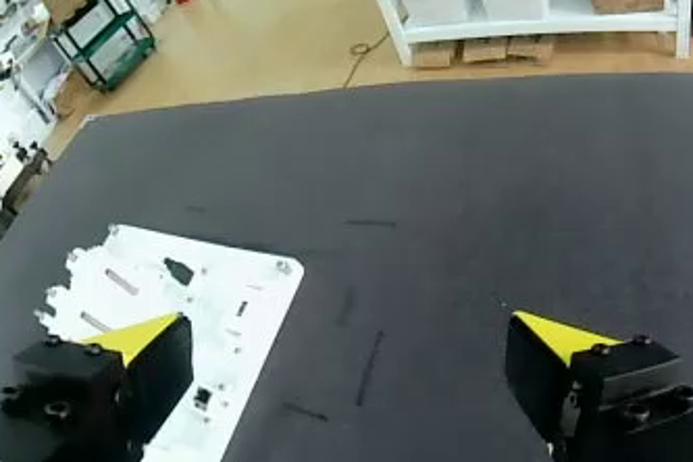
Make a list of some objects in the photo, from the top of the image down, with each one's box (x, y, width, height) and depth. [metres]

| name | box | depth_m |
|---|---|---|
| cardboard box | [508, 35, 48, 27] | 1.444 |
| cardboard box | [462, 37, 46, 28] | 1.564 |
| cardboard box | [412, 42, 46, 27] | 1.667 |
| cardboard box | [50, 69, 46, 52] | 2.983 |

